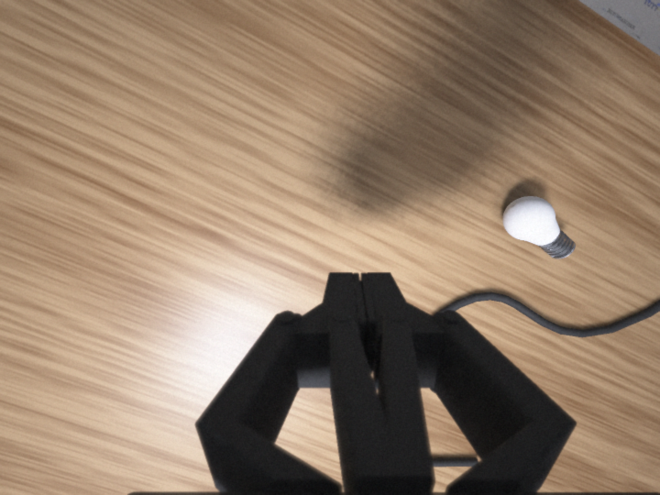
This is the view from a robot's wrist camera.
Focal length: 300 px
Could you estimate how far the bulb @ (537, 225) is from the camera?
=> Approximately 15.6 centimeters.
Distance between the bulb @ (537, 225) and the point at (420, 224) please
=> About 5.8 centimeters, straight-line.
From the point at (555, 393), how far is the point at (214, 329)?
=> About 22.4 centimeters apart.
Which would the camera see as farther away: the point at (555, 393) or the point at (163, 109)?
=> The more distant is the point at (555, 393).
